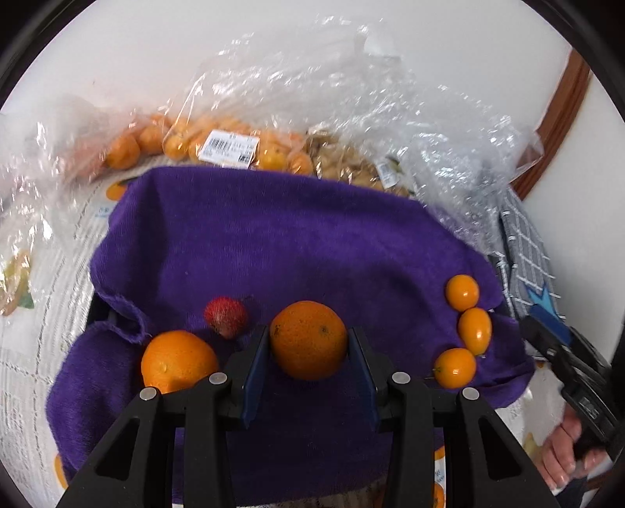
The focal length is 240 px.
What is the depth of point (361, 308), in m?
0.17
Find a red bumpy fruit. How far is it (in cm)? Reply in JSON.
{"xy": [225, 317], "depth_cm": 12.1}
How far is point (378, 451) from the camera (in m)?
0.11
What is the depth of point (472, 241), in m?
0.22
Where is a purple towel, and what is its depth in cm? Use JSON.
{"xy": [274, 242], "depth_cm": 18.3}
